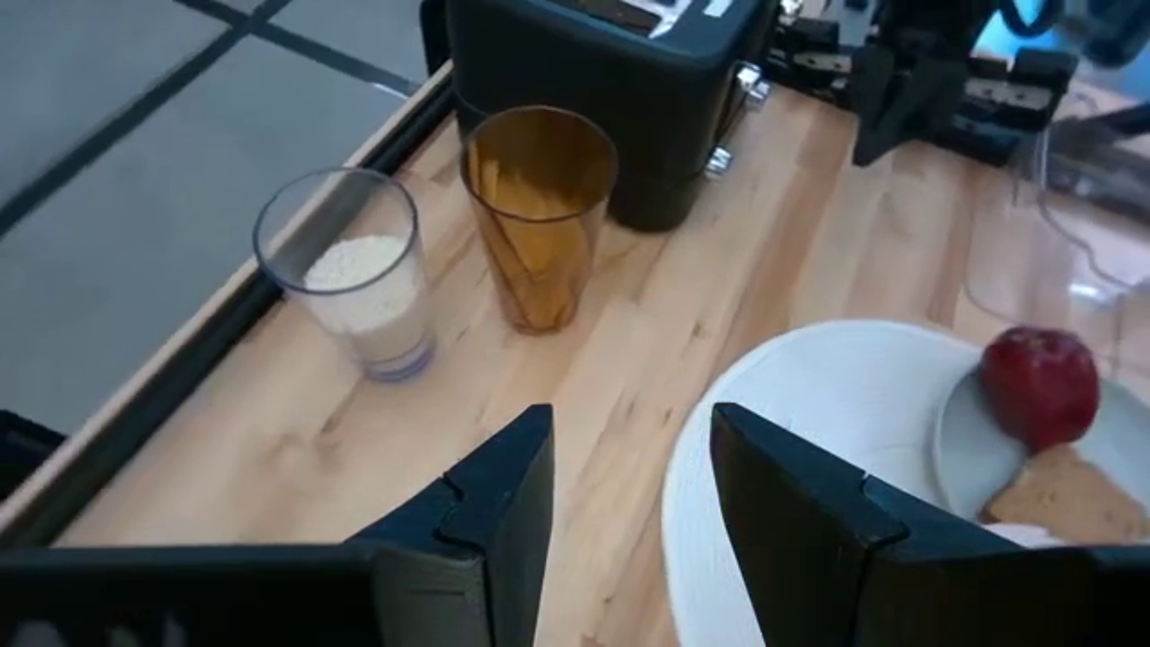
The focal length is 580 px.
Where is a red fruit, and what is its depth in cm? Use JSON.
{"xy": [1035, 367], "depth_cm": 39.6}
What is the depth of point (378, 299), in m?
0.33
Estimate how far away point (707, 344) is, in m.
0.47
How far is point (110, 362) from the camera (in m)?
1.31
